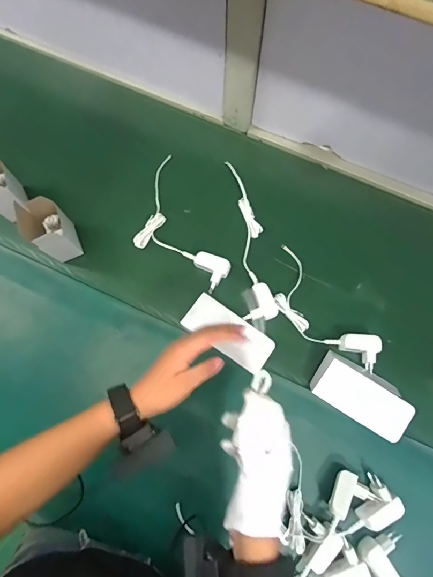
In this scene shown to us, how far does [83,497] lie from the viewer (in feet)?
1.828

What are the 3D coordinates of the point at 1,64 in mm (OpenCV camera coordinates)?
(-457, -477, 791)

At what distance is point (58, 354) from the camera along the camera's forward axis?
0.635 metres

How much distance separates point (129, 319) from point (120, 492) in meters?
0.262

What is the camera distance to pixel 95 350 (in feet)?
2.078

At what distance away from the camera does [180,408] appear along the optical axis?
23.97 inches

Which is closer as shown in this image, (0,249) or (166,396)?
(166,396)

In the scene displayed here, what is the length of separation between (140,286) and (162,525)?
366 mm

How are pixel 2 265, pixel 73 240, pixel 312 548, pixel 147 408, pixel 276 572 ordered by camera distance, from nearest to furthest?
pixel 276 572 < pixel 147 408 < pixel 312 548 < pixel 2 265 < pixel 73 240

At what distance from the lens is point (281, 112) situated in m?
0.688

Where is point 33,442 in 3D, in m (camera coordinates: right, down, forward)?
(-0.187, 0.157, 0.389)

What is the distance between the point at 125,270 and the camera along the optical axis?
668 mm

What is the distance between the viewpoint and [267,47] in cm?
56.8

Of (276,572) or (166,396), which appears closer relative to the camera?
(276,572)

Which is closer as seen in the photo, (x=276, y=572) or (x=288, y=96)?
(x=276, y=572)

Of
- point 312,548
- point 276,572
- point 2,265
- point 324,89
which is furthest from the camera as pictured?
point 2,265

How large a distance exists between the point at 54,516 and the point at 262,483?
0.344 m

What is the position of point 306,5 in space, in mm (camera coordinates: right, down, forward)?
(123, -385, 503)

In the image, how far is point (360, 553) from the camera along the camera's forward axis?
21.02 inches

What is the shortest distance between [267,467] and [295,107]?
579mm

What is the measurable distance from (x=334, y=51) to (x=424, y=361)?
1.678ft

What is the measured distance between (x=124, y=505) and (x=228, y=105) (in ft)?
2.279

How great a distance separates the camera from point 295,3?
50.2cm
